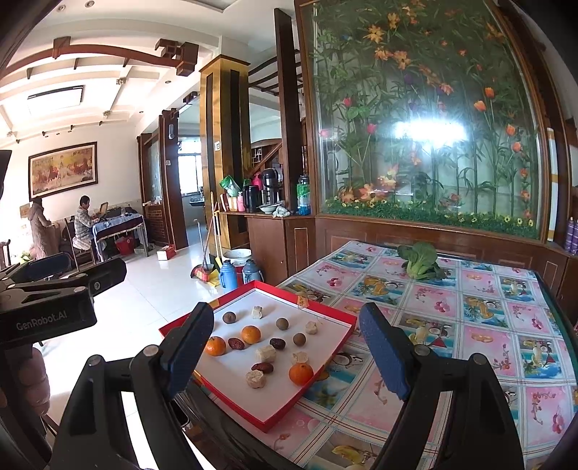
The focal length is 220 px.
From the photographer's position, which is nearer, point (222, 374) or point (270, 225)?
point (222, 374)

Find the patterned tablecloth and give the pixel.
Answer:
(479,326)

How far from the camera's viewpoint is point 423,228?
3.863ft

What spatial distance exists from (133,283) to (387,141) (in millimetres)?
2874

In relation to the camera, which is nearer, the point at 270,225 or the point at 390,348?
the point at 390,348

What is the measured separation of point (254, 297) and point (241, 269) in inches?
56.99

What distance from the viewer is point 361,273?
0.599 metres

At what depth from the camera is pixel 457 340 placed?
0.282 m

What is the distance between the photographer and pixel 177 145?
10.231 ft

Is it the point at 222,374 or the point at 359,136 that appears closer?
the point at 222,374

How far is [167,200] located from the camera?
3.227 m

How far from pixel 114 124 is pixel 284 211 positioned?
4499 mm

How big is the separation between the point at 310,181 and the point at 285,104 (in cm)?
67.7

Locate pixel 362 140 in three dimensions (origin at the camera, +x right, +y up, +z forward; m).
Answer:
(0.520, 0.713, 1.343)

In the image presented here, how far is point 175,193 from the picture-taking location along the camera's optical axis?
3.276m

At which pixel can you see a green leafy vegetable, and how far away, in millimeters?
(421, 261), 508 millimeters

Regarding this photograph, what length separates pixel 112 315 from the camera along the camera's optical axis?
59.16 inches

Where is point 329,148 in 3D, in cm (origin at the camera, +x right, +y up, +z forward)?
(31.4, 70.2, 151.1)

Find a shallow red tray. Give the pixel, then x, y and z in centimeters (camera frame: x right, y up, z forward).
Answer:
(339, 312), at (9.7, -12.5, 38.5)

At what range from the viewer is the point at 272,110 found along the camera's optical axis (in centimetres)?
433.8
